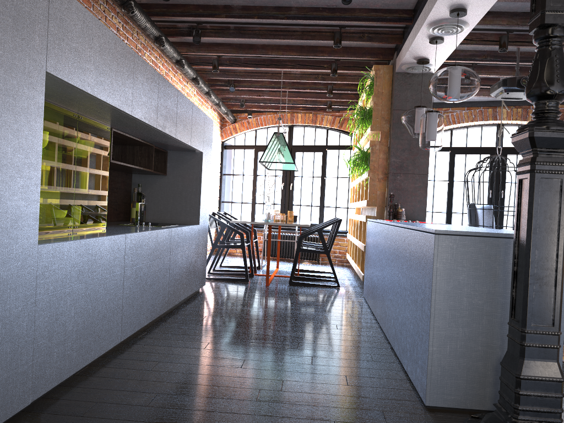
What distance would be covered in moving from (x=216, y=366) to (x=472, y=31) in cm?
401

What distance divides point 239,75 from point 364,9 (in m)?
2.52

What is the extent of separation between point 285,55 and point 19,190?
13.4 ft

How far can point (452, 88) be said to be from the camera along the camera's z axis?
3448mm

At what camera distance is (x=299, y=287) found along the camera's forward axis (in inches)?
224

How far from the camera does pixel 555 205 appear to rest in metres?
1.93

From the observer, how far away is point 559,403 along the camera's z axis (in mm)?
1911

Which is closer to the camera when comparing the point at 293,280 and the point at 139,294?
the point at 139,294

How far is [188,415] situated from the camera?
209cm

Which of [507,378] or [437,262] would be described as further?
[437,262]

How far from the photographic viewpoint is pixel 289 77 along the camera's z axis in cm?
647

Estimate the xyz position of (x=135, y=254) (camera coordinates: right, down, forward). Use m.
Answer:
(-0.94, 0.26, 3.14)

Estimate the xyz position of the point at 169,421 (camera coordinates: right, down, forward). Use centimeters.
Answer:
(-46, 85, 202)

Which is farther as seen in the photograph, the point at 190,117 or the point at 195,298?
the point at 195,298

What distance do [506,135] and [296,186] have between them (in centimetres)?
1885

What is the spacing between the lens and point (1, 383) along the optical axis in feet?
5.99

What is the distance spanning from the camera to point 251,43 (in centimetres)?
545

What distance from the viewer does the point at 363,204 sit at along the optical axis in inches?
223

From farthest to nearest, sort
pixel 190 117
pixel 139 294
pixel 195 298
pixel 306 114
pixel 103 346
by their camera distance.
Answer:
pixel 306 114 > pixel 195 298 > pixel 190 117 > pixel 139 294 > pixel 103 346

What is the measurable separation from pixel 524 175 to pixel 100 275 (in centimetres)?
212

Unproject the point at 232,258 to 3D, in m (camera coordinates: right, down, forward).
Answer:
(-0.86, 0.76, 8.51)

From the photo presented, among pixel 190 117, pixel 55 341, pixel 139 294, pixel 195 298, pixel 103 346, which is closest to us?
pixel 55 341

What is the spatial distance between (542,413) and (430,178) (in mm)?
44192
